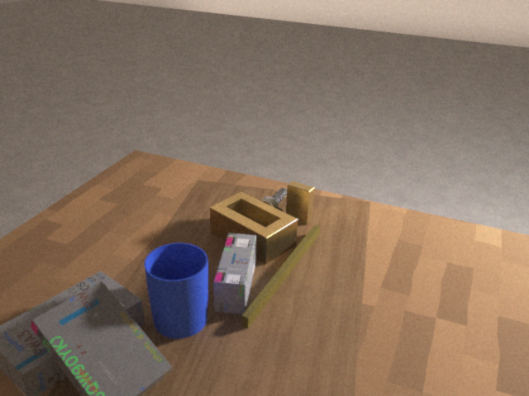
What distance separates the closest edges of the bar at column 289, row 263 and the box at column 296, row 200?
Approximately 2.4 centimetres
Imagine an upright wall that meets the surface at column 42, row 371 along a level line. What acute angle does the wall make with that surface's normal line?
Approximately 90 degrees
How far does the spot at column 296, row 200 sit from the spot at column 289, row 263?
Approximately 13.0 centimetres
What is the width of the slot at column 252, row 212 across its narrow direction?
Approximately 3.2 centimetres
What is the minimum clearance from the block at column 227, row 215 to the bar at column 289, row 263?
Approximately 1.1 centimetres
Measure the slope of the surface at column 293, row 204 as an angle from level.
Approximately 90 degrees
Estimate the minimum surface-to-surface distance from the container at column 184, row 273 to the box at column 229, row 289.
Approximately 0.7 centimetres
